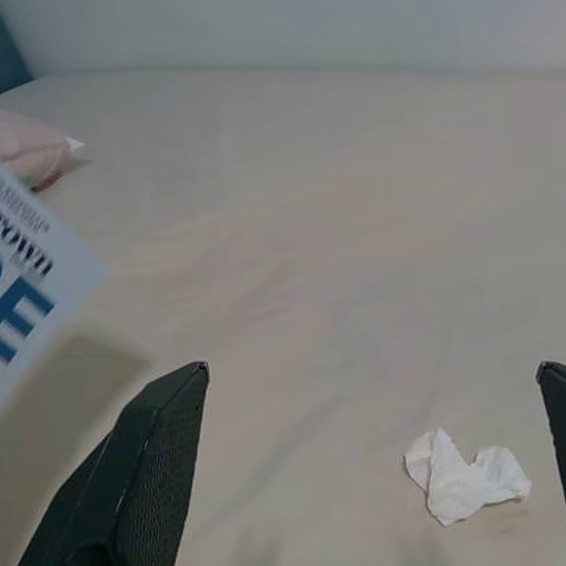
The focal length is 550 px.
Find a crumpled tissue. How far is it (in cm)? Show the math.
Location: (467, 480)
Opposite edges: (418, 486), (511, 452)
Size in the image = sqrt((511 - 418)**2 + (486 - 452)**2) = 99 px
Real size ~ 5.8 cm
Depth = focal length * real size / size in the image = 550 * 5.8 / 99 = 32.2 cm
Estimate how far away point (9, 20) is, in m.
1.00
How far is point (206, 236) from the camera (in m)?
0.56
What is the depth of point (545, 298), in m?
0.43
